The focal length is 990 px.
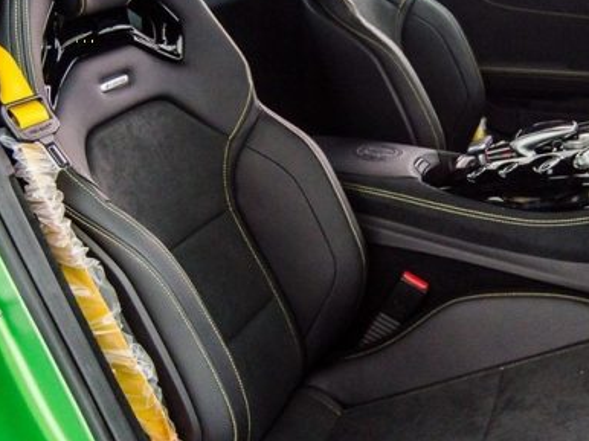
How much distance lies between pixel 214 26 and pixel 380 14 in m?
0.98

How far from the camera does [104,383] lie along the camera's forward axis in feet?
3.46

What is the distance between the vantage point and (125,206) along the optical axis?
132cm

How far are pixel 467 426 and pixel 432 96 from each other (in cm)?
128

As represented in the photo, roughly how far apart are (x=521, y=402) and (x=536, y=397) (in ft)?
0.08

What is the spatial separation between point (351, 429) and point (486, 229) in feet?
1.39

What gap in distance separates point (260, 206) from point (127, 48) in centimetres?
31

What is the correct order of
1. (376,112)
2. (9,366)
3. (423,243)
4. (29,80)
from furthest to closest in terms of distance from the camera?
(376,112), (423,243), (29,80), (9,366)

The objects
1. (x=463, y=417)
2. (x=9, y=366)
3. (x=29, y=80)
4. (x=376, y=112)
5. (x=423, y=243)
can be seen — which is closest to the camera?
(x=9, y=366)

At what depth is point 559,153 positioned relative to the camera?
176 centimetres

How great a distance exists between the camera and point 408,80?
7.23 feet

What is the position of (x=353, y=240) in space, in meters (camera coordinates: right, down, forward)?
(0.09, 0.03, 1.58)

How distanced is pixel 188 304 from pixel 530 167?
0.81m

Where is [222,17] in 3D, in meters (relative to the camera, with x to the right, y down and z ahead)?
(-0.16, -0.45, 2.22)

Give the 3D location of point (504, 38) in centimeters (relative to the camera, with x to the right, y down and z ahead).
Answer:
(62, -54, 290)

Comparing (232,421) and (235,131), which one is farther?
(235,131)

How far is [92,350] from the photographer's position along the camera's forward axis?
1.05 metres

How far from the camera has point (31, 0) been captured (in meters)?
1.22

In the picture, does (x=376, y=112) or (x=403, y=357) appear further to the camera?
(x=376, y=112)

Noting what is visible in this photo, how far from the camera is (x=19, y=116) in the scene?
1147 millimetres

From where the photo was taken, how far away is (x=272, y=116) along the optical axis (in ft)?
5.09

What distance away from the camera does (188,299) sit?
4.03 ft
